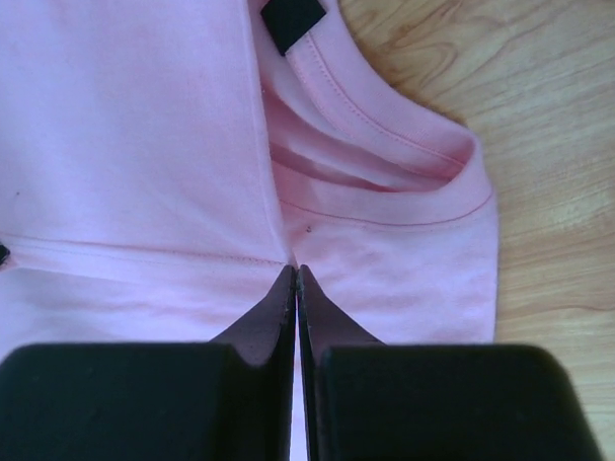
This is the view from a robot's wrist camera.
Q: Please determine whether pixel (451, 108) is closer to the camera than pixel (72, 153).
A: yes
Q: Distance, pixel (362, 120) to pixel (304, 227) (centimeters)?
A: 5.3 centimeters
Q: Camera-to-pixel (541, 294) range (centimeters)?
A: 15.9 centimeters
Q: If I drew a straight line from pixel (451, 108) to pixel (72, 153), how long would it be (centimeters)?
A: 17.1 centimeters
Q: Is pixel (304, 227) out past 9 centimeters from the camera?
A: yes
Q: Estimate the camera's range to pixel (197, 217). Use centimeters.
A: 18.0 centimeters
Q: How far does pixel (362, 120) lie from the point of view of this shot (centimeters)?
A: 14.3 centimeters
